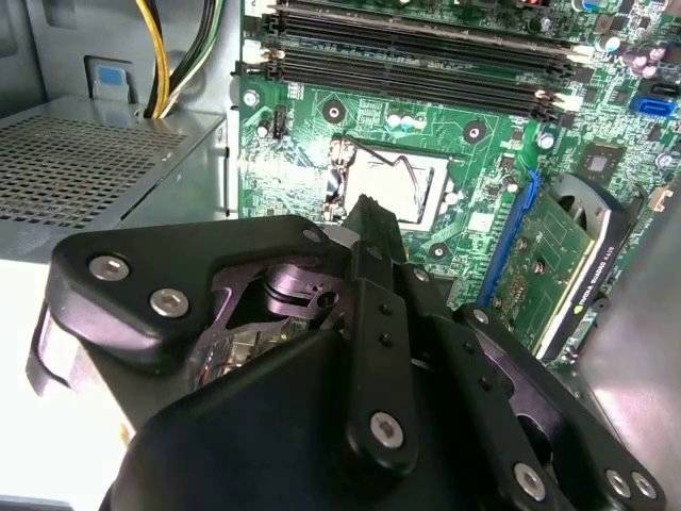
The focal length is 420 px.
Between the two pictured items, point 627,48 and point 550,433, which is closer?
point 550,433

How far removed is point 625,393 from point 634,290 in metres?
0.066

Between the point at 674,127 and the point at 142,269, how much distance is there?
0.854 feet

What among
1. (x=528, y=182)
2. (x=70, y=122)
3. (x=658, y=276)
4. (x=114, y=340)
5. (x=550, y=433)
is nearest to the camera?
(x=114, y=340)

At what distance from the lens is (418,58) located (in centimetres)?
20.3

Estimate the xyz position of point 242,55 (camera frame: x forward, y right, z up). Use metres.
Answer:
(0.197, -0.046, 0.092)

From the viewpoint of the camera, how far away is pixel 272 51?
0.194 metres

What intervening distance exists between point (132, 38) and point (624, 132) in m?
0.259

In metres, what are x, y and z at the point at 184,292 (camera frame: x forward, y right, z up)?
(0.077, -0.028, -0.007)

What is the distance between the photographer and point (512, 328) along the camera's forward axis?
0.752 ft

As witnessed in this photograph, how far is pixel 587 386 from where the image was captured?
295 millimetres

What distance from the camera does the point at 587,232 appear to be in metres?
0.183

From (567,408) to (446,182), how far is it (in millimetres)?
154

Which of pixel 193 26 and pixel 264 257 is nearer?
pixel 264 257

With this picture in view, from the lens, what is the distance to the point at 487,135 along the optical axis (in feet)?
0.732

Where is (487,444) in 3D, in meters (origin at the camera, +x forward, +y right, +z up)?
(0.071, 0.025, -0.033)

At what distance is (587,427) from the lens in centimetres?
9.5

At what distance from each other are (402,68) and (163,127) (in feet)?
0.390

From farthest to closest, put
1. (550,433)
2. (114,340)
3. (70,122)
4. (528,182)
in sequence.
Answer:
(528,182), (70,122), (550,433), (114,340)

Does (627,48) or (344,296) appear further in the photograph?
(627,48)

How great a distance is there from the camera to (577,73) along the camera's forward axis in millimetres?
188

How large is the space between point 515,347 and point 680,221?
0.638 ft

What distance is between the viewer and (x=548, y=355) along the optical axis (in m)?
0.209
